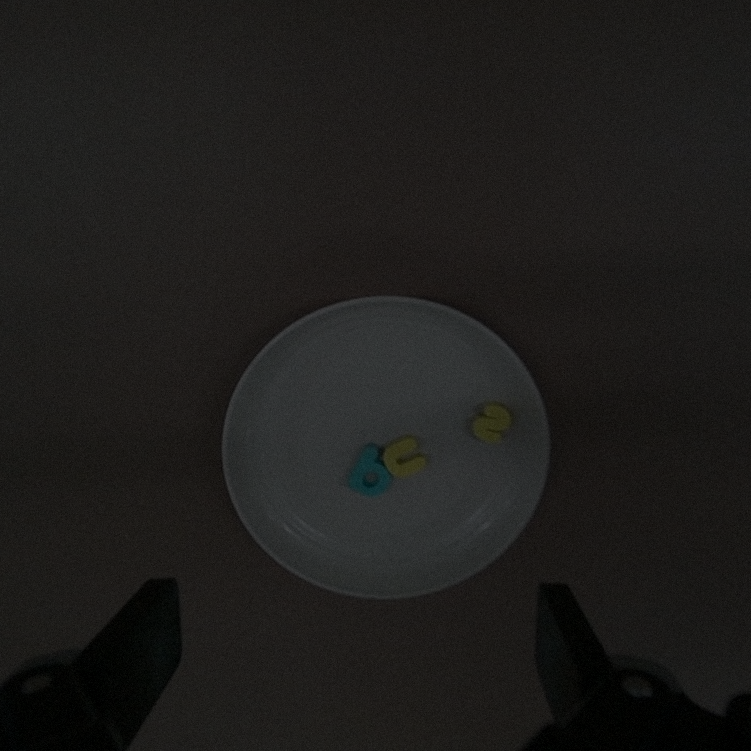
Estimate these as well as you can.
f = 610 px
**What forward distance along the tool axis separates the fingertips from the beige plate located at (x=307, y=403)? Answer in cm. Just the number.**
22

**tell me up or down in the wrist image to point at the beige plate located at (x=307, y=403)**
up

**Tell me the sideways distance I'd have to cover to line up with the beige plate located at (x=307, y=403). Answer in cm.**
left: 5

